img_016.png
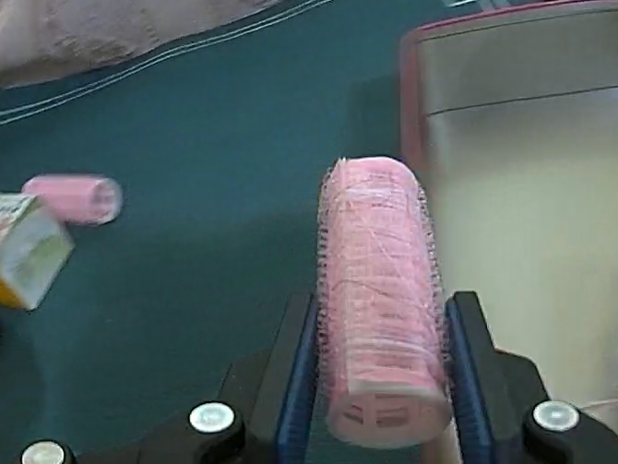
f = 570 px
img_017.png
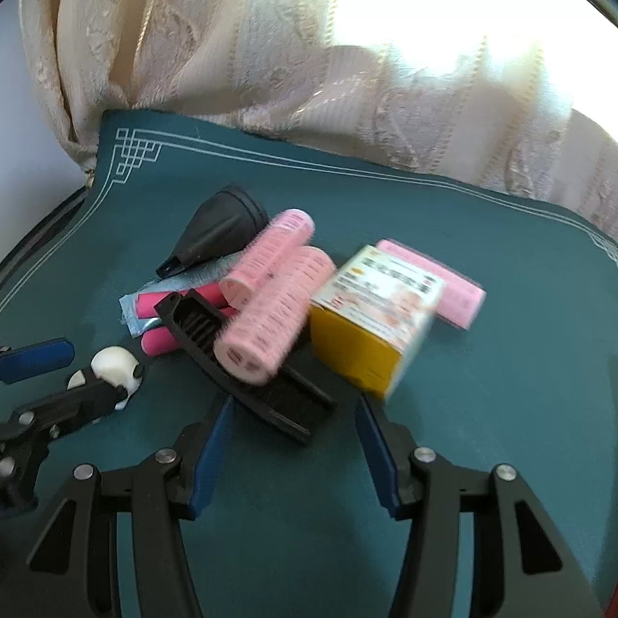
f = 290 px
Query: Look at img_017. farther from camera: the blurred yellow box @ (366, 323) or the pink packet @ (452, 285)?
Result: That's the pink packet.
